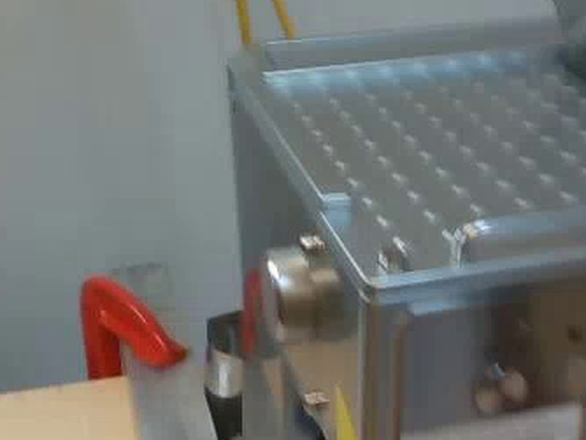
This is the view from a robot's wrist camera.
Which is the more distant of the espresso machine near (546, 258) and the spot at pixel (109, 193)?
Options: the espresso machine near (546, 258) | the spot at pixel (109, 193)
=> the spot at pixel (109, 193)
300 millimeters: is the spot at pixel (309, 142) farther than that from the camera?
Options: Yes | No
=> Yes
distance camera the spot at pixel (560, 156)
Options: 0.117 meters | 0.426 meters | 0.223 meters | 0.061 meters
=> 0.426 meters
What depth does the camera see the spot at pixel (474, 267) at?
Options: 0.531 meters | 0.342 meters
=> 0.342 meters
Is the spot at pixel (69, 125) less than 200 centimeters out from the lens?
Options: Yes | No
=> Yes
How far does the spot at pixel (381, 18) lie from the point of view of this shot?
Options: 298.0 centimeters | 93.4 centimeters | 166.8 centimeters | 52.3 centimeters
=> 93.4 centimeters
